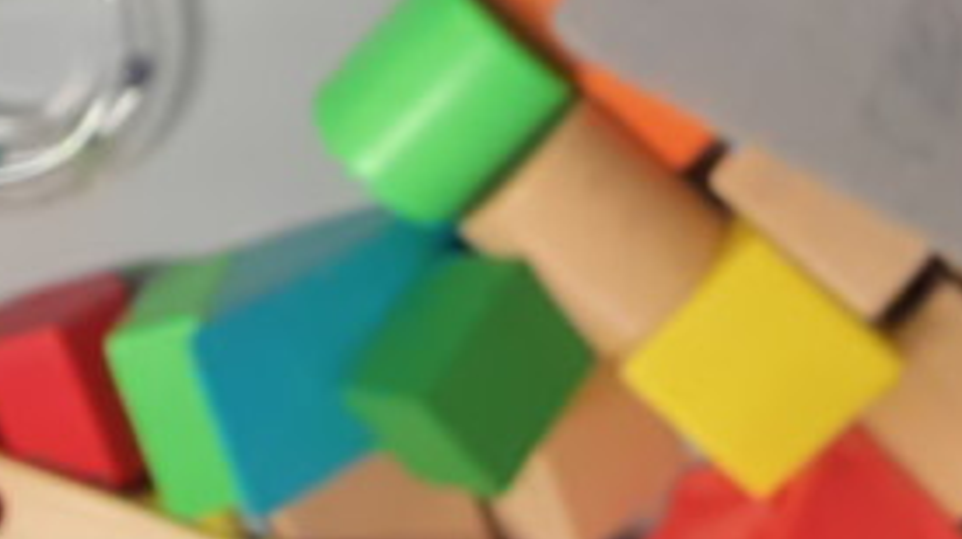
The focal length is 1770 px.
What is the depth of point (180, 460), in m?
0.39
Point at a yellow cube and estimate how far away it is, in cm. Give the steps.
Position in the image: (760, 369)
Edge pixels: (683, 305), (837, 432)
Apparent span = sqrt((837 - 683)^2 + (432 - 305)^2) = 200 px
Physical span: about 4.4 cm
Depth = focal length * physical span / apparent span = 1770 * 4.4 / 200 = 38.9 cm
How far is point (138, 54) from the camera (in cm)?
40.5
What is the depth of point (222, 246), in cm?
42.2
